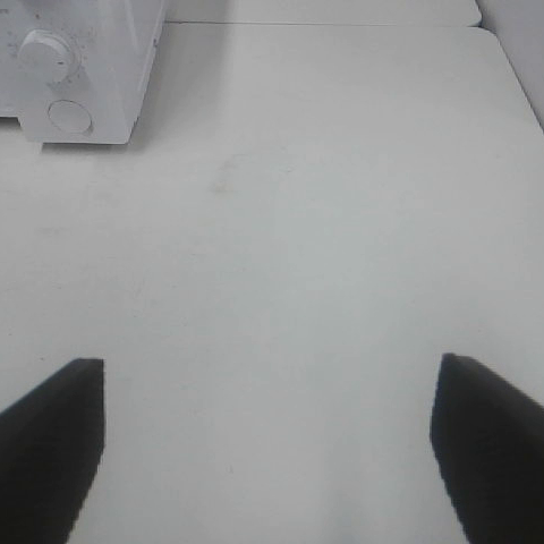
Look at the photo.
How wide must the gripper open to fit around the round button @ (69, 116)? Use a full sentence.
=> The span of the round button @ (69, 116) from edge to edge is 3 centimeters.
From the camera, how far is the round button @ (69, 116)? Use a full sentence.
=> The round button @ (69, 116) sits 49 centimeters from the camera.
